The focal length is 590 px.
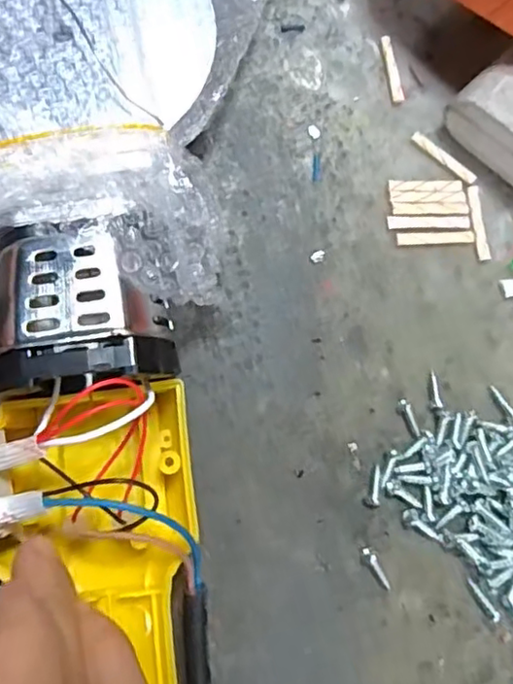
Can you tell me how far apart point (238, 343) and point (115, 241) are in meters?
0.07

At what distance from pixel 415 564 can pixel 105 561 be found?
10.7 cm

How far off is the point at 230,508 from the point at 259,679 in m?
0.05

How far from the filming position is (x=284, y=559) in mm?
223

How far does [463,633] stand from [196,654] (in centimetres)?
9.3

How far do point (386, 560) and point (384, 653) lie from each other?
2.8cm

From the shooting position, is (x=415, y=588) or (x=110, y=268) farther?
(x=415, y=588)

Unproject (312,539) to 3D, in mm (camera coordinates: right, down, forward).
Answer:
(17, 65, 225)

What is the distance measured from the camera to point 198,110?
20.7cm

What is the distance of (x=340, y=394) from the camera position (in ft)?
0.76

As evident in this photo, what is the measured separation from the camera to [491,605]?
0.748 ft

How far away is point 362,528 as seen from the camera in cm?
22.9

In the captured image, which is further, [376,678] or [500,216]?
[500,216]

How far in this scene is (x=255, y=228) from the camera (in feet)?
0.77

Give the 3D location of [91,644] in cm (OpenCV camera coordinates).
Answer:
(-4.5, 7.6, 16.8)

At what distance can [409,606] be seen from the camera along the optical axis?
22.9 cm

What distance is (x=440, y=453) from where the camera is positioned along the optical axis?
0.758ft

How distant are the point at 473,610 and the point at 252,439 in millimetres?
93

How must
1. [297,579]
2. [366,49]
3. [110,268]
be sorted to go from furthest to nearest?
[366,49]
[297,579]
[110,268]

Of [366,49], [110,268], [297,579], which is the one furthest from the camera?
[366,49]

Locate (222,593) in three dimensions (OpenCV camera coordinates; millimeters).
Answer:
(-14, 81, 220)

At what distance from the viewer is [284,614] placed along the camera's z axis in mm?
222

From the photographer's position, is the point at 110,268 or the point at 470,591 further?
the point at 470,591
